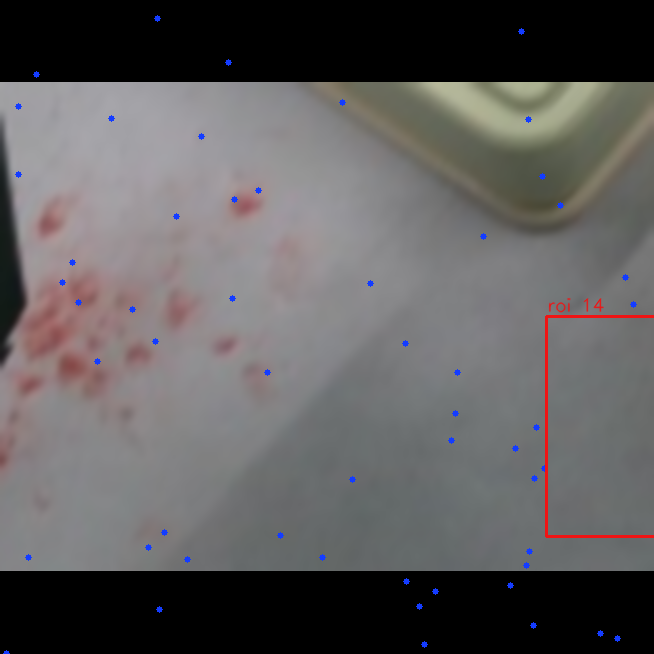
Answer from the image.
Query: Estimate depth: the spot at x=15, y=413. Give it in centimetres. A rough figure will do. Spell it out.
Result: Fourteen centimetres
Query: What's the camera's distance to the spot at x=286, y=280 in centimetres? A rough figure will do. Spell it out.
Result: Thirteen centimetres
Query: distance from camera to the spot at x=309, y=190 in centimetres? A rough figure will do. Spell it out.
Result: Fourteen centimetres
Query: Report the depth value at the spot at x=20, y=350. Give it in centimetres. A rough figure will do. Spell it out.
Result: Fourteen centimetres
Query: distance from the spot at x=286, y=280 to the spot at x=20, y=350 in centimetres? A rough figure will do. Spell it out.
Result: Four centimetres
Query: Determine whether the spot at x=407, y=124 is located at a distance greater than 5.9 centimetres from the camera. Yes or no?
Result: Yes
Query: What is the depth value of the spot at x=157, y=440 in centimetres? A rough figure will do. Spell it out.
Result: Thirteen centimetres
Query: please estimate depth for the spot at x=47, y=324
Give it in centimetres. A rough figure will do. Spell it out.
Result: Fourteen centimetres
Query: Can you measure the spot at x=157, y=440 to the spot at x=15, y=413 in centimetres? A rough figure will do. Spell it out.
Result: Two centimetres
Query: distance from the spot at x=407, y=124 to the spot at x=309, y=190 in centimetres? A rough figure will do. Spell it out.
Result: Two centimetres
